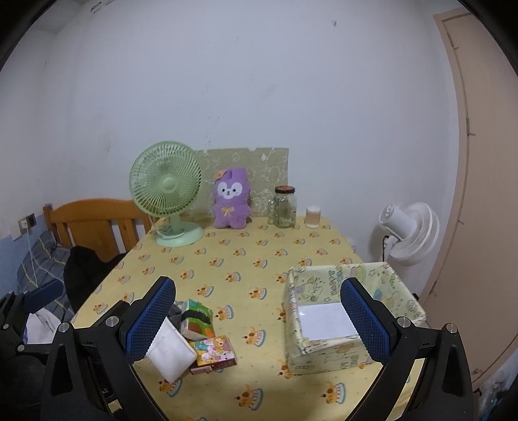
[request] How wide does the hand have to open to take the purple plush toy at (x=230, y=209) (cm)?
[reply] Approximately 12.0 centimeters.
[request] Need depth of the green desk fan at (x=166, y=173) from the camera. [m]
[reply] That's 0.476 meters.
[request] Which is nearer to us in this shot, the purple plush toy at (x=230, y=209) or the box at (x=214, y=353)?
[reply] The box, it seems.
